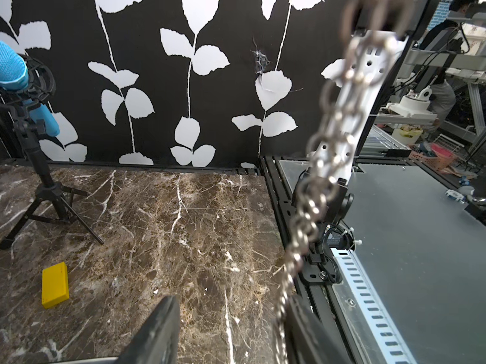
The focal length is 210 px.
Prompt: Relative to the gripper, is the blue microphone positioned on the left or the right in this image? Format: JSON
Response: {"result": "left"}

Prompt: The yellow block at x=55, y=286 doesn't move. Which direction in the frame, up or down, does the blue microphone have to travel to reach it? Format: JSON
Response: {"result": "down"}

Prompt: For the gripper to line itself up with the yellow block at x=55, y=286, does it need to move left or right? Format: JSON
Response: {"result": "left"}

